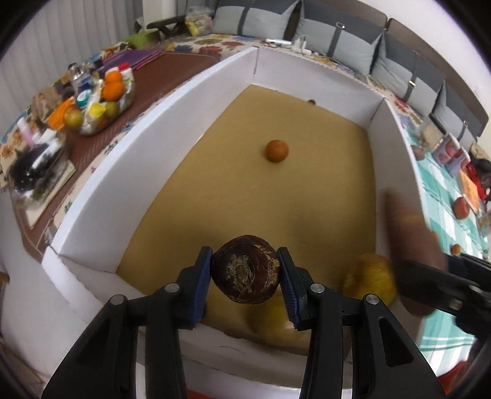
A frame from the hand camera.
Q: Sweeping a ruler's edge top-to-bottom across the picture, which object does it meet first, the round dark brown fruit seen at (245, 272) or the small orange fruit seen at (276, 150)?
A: the small orange fruit
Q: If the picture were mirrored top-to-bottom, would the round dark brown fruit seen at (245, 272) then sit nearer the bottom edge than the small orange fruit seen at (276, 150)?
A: no
